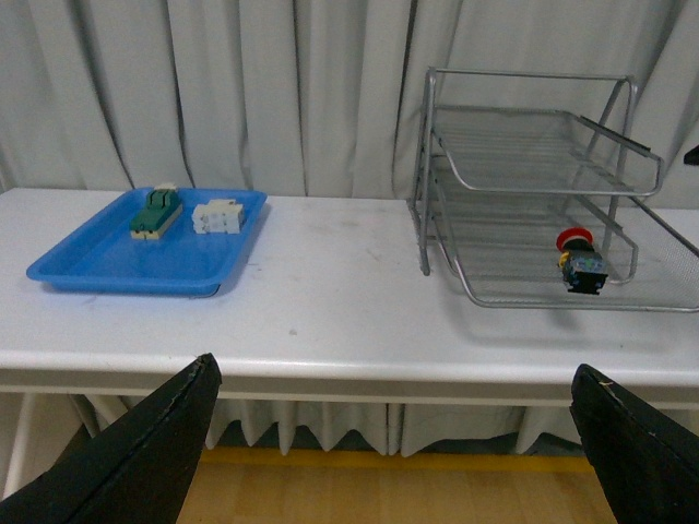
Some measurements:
(1) From the button at x=578, y=263, in which camera directions and by how much does the green-topped block at x=157, y=211 lie? Left/right, up/down, forward/back please.
Solution: 0.544 metres left, then 0.089 metres up, then 0.271 metres forward
(2) If the button stays put, does the white block at x=215, y=216 need a nudge closer to the camera or farther from the camera to meet it?
Solution: closer
(3) To place the white block at x=215, y=216 at the button, which direction across the image would it travel, left or right?
Solution: right
(4) Using the button as the anchor, say whether the blue tray at x=120, y=263 is right or left of it in the image.
Solution: left
(5) I'm curious, is the white block at x=215, y=216 wider than 0.06 metres? Answer yes or no.
Solution: yes
